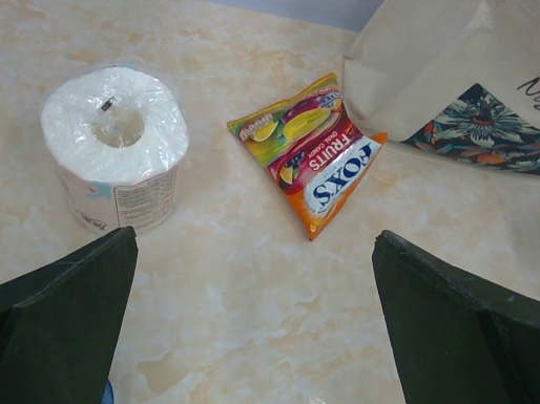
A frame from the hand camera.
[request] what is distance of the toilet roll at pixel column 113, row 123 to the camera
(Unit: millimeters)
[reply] Around 303 millimeters.
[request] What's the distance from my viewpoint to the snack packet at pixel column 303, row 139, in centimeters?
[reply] I'd estimate 41.6 centimeters.
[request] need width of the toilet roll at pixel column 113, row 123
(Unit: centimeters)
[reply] Close to 9.8 centimeters.
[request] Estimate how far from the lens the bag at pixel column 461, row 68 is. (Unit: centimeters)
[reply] It's roughly 37.0 centimeters from the lens.
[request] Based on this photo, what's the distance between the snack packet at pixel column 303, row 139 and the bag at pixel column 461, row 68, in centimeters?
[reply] ~15.7 centimeters
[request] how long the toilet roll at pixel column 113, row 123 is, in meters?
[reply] Around 0.141 meters long.
